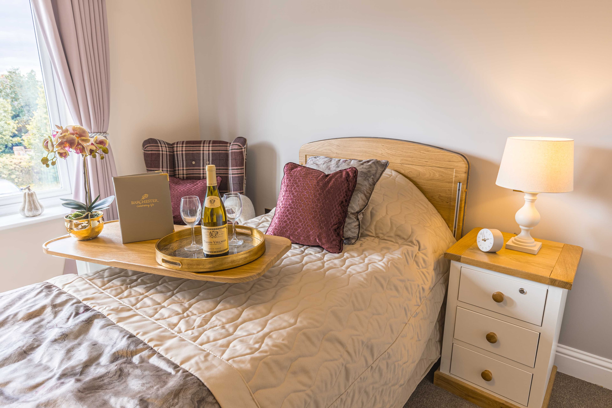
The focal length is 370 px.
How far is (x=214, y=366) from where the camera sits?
2.95 ft

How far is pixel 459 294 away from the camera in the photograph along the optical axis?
1.69 m

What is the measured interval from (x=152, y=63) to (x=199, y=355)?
255 centimetres

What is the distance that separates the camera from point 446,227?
1.95m

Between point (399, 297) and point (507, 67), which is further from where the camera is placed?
point (507, 67)

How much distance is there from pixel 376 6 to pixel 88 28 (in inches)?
70.9

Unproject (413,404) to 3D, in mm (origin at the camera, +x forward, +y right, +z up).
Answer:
(1688, 492, -921)

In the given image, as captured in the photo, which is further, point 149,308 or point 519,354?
point 519,354

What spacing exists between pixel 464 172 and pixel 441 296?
25.5 inches

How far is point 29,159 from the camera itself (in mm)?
2406

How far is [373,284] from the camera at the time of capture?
4.59ft

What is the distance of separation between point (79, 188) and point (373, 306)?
2.12 meters

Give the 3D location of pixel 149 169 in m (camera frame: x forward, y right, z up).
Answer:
(2.68, -1.14, 0.25)

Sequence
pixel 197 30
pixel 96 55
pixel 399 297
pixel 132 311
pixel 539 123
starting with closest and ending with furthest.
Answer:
pixel 132 311
pixel 399 297
pixel 539 123
pixel 96 55
pixel 197 30

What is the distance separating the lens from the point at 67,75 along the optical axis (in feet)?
7.47

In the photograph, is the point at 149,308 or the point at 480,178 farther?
the point at 480,178

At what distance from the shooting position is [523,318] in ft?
5.00

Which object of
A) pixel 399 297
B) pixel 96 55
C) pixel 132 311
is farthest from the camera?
pixel 96 55

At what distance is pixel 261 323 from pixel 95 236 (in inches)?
34.6

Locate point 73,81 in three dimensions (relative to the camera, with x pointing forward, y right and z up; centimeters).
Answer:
(233, -148, 78)

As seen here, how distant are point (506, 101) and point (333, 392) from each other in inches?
62.1

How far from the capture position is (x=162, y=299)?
1.24 m

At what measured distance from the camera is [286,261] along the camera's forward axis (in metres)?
1.52
